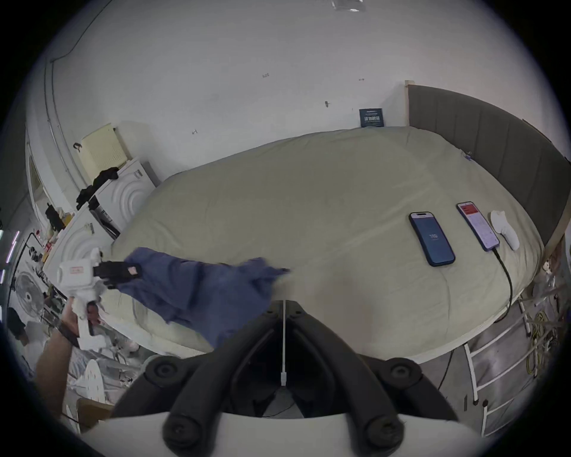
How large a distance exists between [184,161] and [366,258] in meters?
1.50

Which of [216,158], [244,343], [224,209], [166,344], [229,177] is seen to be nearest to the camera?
[244,343]

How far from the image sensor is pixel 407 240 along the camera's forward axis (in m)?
0.31

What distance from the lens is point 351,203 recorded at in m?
0.42

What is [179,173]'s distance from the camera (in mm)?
1183

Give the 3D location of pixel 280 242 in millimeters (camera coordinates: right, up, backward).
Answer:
(-12, -32, -389)

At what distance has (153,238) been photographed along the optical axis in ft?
1.83

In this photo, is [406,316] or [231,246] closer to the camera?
[406,316]

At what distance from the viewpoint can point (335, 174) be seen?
53.4cm

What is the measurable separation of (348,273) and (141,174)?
5.499ft

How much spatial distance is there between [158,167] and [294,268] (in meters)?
1.65

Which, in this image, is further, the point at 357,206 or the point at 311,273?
the point at 357,206

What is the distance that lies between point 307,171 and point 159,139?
1.36 meters

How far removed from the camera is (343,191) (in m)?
0.46

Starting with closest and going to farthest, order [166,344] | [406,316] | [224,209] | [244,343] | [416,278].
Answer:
[244,343], [406,316], [416,278], [166,344], [224,209]

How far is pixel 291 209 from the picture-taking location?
46.2cm

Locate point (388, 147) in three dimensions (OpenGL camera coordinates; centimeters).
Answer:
(45.1, 35.6, -59.8)

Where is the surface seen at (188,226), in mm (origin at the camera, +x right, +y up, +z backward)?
(-344, 8, -538)

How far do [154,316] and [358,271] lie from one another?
507mm

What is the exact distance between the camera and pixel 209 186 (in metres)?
0.75

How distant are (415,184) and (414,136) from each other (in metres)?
0.52

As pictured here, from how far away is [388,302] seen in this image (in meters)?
0.24

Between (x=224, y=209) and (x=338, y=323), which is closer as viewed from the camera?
(x=338, y=323)
